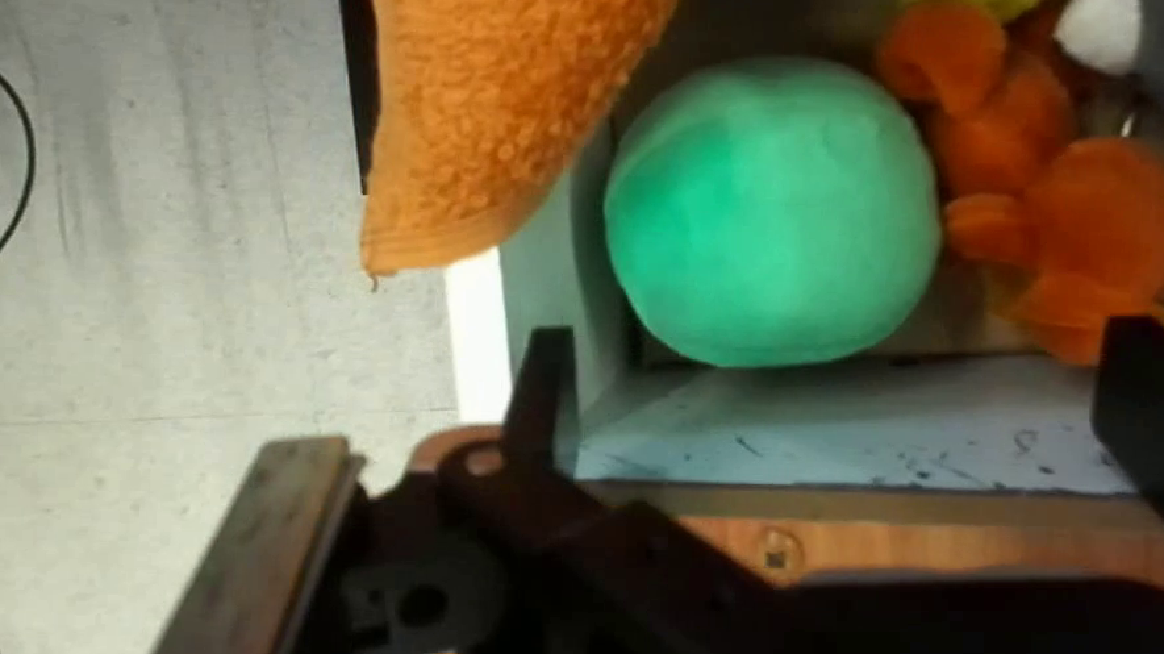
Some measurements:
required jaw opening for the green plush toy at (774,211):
0.067 m
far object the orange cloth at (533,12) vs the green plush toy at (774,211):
The green plush toy
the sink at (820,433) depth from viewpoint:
0.182 m
